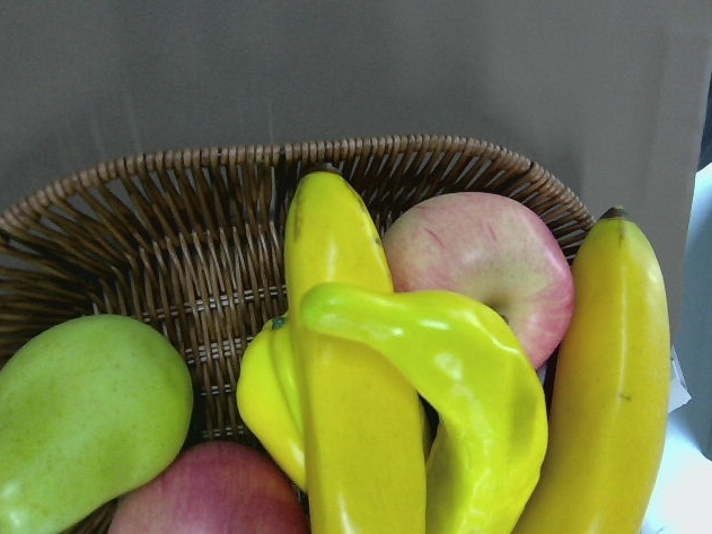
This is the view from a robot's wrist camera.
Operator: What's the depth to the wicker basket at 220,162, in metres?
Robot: 0.193 m
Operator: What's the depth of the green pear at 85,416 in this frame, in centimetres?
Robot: 17.2 cm
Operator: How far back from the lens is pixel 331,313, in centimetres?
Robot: 14.7 cm
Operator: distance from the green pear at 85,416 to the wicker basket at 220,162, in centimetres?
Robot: 9.9 cm
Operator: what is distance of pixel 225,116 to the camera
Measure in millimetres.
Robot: 230 mm
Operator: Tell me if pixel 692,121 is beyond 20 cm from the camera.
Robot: yes
